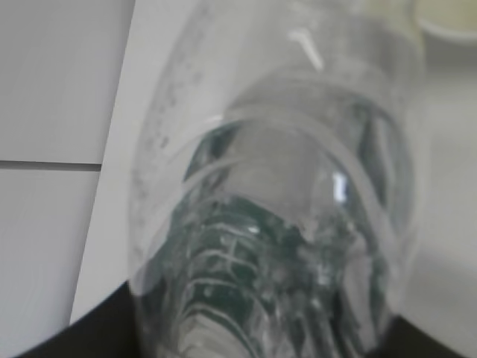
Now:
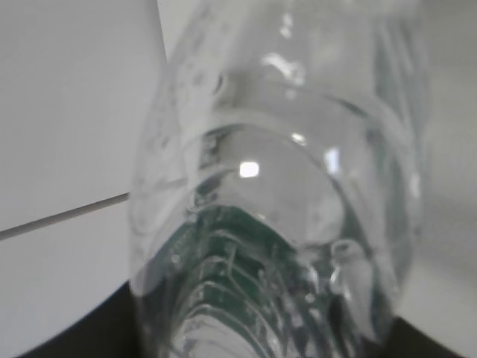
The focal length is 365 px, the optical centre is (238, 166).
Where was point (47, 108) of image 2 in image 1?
out of view
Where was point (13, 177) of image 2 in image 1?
out of view
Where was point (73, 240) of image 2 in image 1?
out of view
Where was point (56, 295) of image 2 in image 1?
out of view
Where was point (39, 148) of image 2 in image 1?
out of view
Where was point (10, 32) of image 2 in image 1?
out of view
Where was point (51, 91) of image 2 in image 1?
out of view
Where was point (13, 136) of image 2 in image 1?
out of view
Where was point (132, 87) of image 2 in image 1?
[73, 62]
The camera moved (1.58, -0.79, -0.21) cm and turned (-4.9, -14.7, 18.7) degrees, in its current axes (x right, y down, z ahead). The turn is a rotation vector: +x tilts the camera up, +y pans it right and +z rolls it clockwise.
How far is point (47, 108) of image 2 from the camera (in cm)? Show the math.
Same point in image 1: out of view, so can't triangulate
Estimated depth ≈ 32.5 cm
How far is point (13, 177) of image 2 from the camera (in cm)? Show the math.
Same point in image 1: out of view, so can't triangulate
Estimated depth ≈ 31.4 cm
